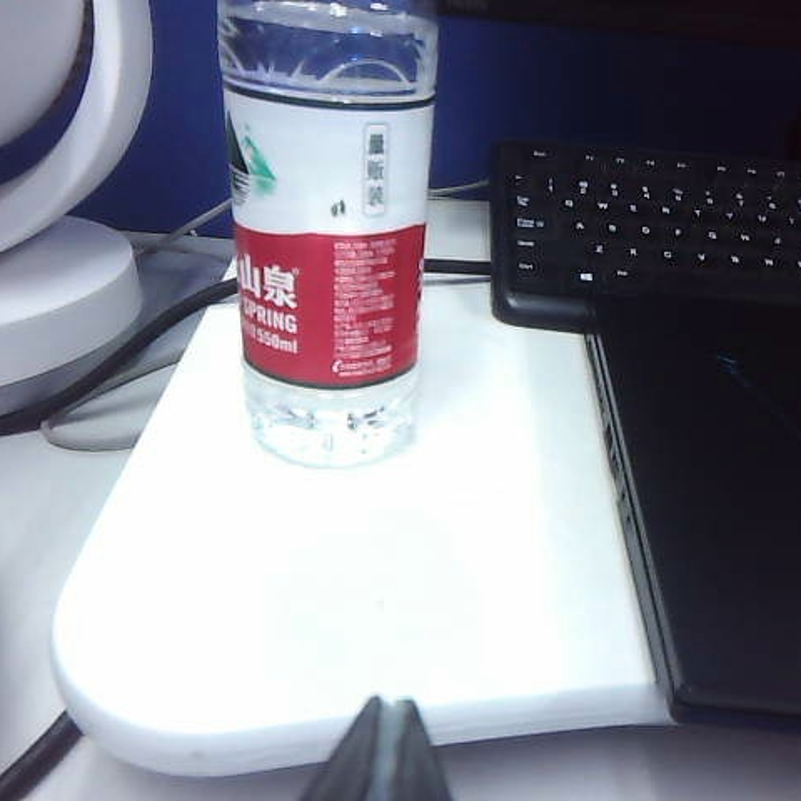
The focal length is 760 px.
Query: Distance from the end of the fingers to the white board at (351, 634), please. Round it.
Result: 12 centimetres
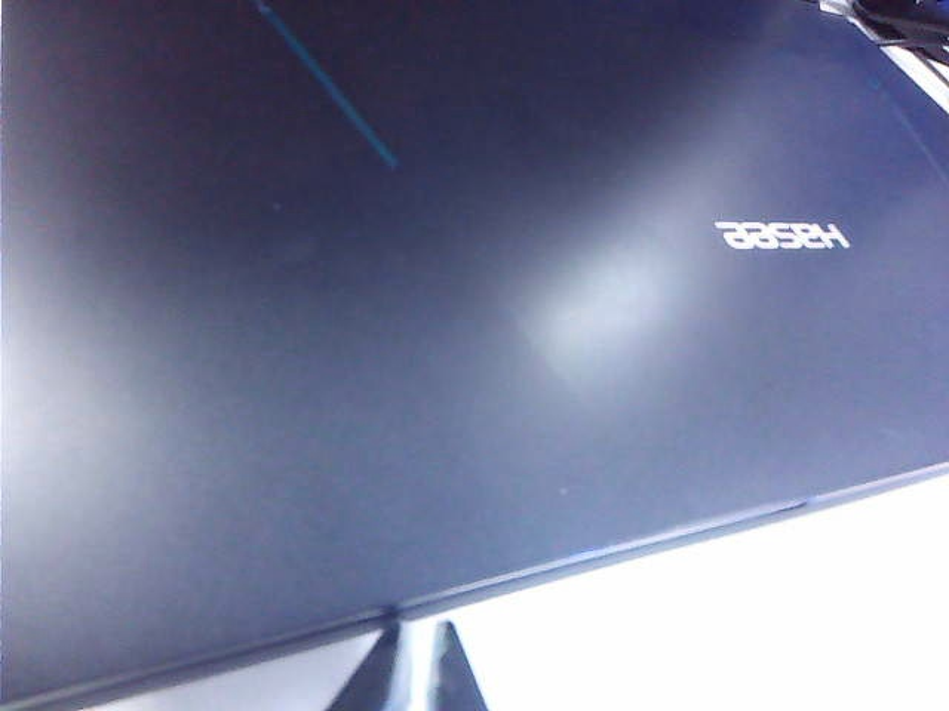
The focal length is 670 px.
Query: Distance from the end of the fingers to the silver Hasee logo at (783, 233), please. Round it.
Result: 15 centimetres
